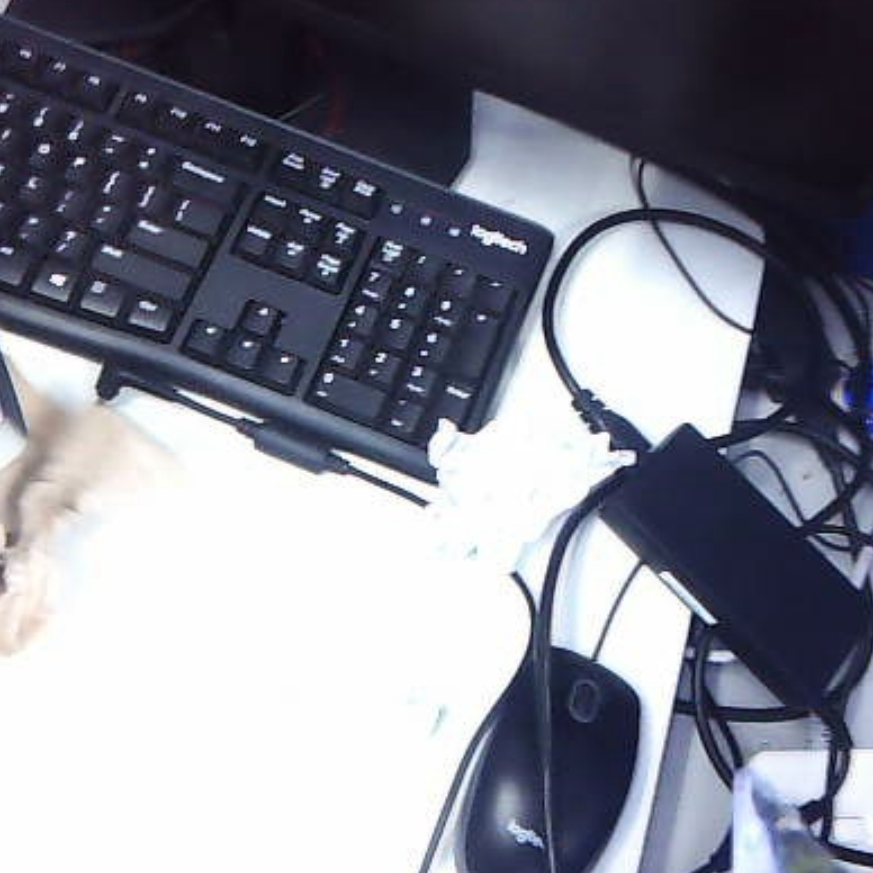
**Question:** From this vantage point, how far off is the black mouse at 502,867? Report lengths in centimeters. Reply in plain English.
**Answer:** Along the camera's viewing axis, the black mouse at 502,867 is 40.1 cm out.

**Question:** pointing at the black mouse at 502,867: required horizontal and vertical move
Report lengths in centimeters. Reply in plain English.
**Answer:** In the wrist camera view, aligning the jaws with the black mouse at 502,867 takes a move of 3.0 cm right and 27.9 cm down.

